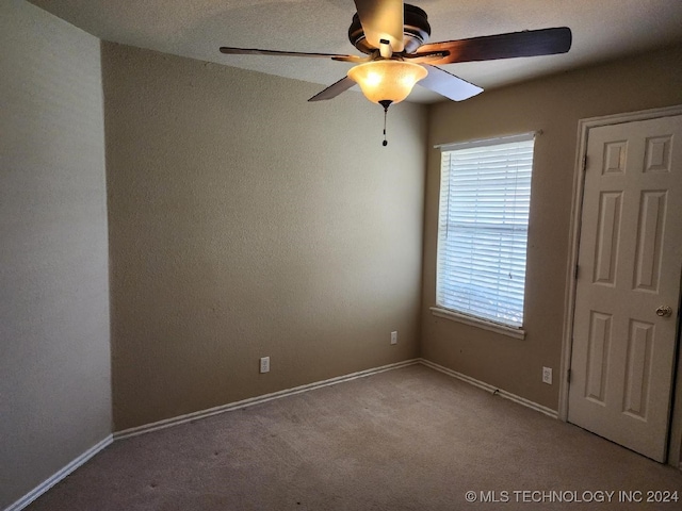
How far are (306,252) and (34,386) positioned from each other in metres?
1.93

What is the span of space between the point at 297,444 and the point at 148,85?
244 cm

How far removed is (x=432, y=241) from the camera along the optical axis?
4.13 metres

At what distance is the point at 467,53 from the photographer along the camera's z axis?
1.69 metres

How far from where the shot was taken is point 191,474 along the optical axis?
2.44m

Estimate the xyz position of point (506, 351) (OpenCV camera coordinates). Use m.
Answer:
(1.33, 0.77, 3.49)

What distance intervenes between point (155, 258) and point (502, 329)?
2658mm

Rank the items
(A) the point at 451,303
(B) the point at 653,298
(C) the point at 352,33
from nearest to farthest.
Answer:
(C) the point at 352,33
(B) the point at 653,298
(A) the point at 451,303

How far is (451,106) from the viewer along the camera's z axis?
385 centimetres

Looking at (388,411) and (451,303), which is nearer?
(388,411)

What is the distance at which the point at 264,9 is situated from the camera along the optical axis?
6.95 feet

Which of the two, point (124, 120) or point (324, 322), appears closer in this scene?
point (124, 120)

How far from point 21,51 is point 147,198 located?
969 millimetres

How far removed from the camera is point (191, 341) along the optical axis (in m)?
3.02

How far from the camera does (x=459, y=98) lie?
2281mm

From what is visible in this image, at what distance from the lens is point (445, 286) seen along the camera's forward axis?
13.2 feet

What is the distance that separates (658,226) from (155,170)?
3.10 metres

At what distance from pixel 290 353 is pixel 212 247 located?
1071 millimetres

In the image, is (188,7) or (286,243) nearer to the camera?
(188,7)

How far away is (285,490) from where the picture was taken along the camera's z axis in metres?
2.31

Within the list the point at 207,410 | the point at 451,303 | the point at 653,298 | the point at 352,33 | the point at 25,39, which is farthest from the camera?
the point at 451,303

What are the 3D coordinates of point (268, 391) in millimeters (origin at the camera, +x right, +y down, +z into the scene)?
(-570, 1061, 3395)

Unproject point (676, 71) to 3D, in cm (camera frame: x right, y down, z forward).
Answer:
(192, -105, 249)
